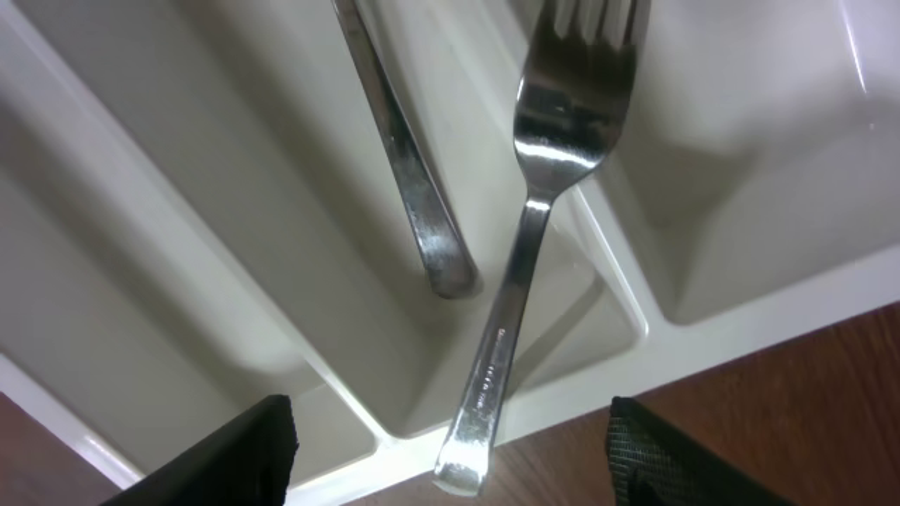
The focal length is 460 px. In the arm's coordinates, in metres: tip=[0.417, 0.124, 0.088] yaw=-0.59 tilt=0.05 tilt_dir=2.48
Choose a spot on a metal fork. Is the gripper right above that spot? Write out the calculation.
Metal fork: at (577, 82)
Where the gripper would land: (459, 241)
Gap right in the image ≈ 0.028 m
Gap up in the image ≈ 0.063 m
Image right, in the arm's axes = (cos(yaw), sin(yaw)) = (cos(-0.59), sin(-0.59)) = (0.831, -0.556)
Image up, in the arm's axes = (-sin(yaw), cos(yaw)) = (0.556, 0.831)
Move = gap right · image right + gap up · image up = 0.028 · (0.831, -0.556) + 0.063 · (0.556, 0.831) = (0.058, 0.037) m
Target = tip + move = (0.417, 0.124) + (0.058, 0.037) = (0.475, 0.161) m
Length of the move = √(0.058² + 0.037²) = 0.069 m
Lined up (within 0.02 m)? 0.069 ≥ 0.02, so no
